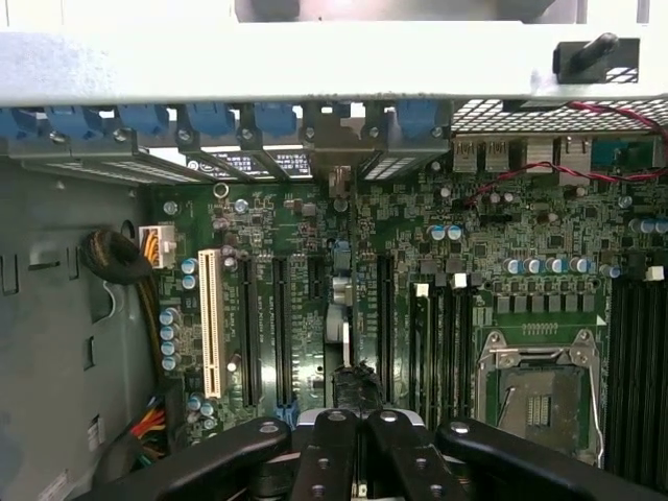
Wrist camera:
Query: How far is the spot at (610, 208) from me, looking through this camera, in inches? Reply in plain English.
Result: Relative to the camera, the spot at (610, 208) sits at a depth of 9.6 inches.
Query: I'd like the distance from the camera to the spot at (197, 242). [inches] Reply in plain English.
Result: The depth of the spot at (197, 242) is 9.5 inches.
Query: Range to the spot at (610, 279), in inches? Reply in plain English.
Result: Relative to the camera, the spot at (610, 279) sits at a depth of 9.8 inches.
Query: Judging from the image, how far is the spot at (650, 306) from the spot at (164, 218), in inches? Reply in plain English.
Result: The straight-line distance between the spot at (650, 306) and the spot at (164, 218) is 11.6 inches.
